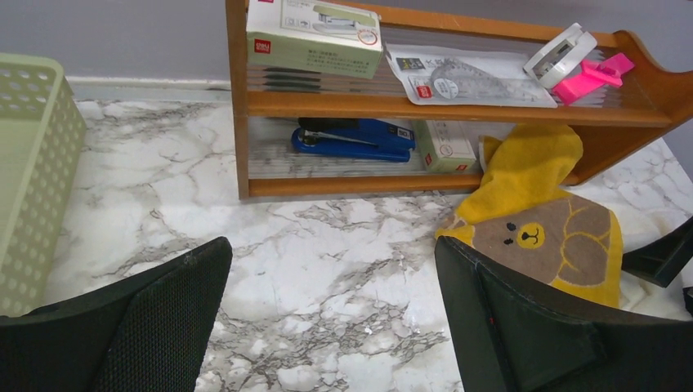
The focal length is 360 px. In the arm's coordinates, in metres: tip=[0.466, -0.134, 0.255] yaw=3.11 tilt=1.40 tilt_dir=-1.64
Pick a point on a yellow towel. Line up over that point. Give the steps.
Yellow towel: at (547, 233)
Spot straight below the gripper: (283, 334)
Offset right in the picture: about 0.301 m
Offset up in the picture: about 0.117 m
Picture right, in the arm's axes = (cos(yaw), sin(yaw)) = (cos(3.11), sin(3.11)) = (-1.000, 0.032)
Picture up, in the arm's axes = (-sin(yaw), cos(yaw)) = (-0.032, -1.000)
Move = offset right * picture right + offset up * picture up = 0.301 * (-1.000, 0.032) + 0.117 * (-0.032, -1.000) = (-0.305, -0.107) m
Target = tip + move = (0.466, -0.134) + (-0.305, -0.107) = (0.161, -0.241) m
Length of the move = sqrt((-0.305)^2 + (-0.107)^2) = 0.323 m
Lined up before moving (within 0.02 m)? 0.323 >= 0.02, so no
